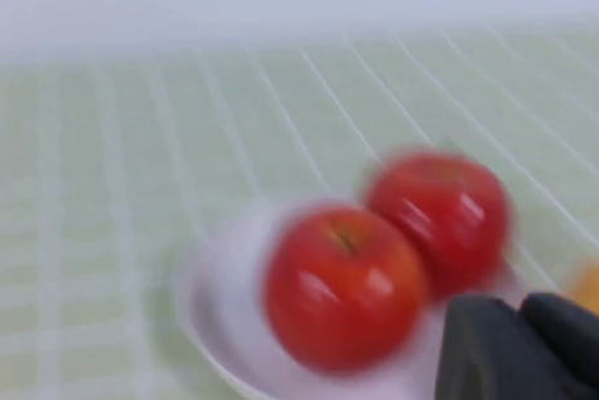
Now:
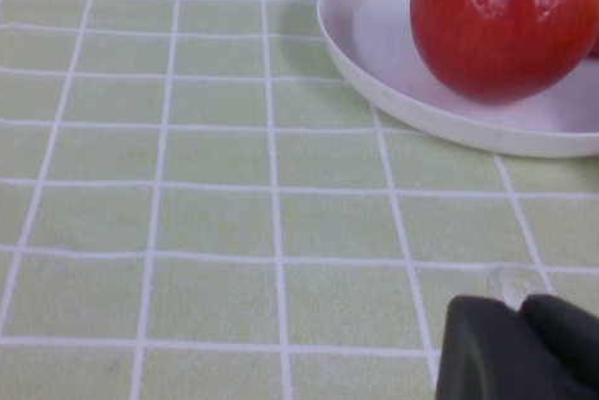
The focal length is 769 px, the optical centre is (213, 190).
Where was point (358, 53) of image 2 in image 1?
[222, 333]
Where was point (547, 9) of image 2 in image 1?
[371, 301]
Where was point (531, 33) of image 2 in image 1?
[364, 325]
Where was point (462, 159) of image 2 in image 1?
out of view
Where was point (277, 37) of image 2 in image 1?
[146, 325]
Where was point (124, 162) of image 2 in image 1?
out of view
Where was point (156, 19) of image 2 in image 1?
[28, 323]
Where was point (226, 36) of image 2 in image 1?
[98, 332]
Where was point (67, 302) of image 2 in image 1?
out of view
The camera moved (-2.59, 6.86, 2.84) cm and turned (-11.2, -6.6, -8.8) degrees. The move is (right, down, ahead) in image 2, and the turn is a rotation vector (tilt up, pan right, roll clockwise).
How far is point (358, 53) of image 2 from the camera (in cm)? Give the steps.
In image 1: (222, 333)
Lens distortion: small
Corrected for the turn = (222, 333) rotated by (11.2, 6.6, 8.8) degrees = (300, 188)
Shift in y = 188 − 53 = 135 px
Pixels from centre = 188 − 190 = -2 px
Depth = (focal length × move down − pixels from centre × move ahead) / shift = (769 × 6.86 − (-2) × 2.84) / 135 = (5275.34 − (-5.68)) / 135 = 5281.02 / 135 = 39.1 cm
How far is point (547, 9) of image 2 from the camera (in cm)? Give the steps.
In image 1: (371, 301)
Lens distortion: small
Corrected for the turn = (371, 301) rotated by (11.2, 6.6, 8.8) degrees = (456, 181)
Shift in y = 181 − 9 = 172 px
Pixels from centre = 181 − 190 = -9 px
Depth = (focal length × move down − pixels from centre × move ahead) / shift = (769 × 6.86 − (-9) × 2.84) / 172 = (5275.34 − (-25.56)) / 172 = 5300.9 / 172 = 30.8 cm
